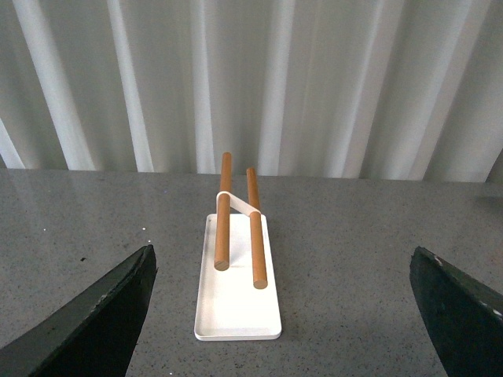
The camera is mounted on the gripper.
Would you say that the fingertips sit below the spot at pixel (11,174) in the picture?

Yes.

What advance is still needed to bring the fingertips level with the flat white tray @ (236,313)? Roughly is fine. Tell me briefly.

19 centimetres.

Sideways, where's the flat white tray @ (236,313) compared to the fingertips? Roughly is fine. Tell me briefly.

That's 3 centimetres to the left.

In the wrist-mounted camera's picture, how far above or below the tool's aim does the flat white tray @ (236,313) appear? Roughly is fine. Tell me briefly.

I'd say 26 centimetres down.

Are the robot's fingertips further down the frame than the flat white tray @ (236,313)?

No.

